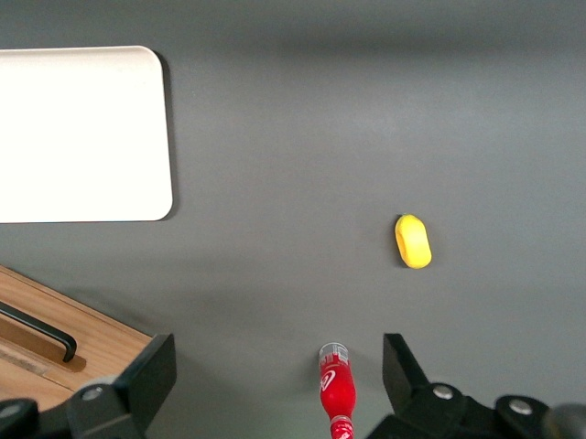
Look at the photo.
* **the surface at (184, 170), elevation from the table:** 0 mm
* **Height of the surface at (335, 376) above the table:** 98 mm
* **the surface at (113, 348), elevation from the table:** 63 mm
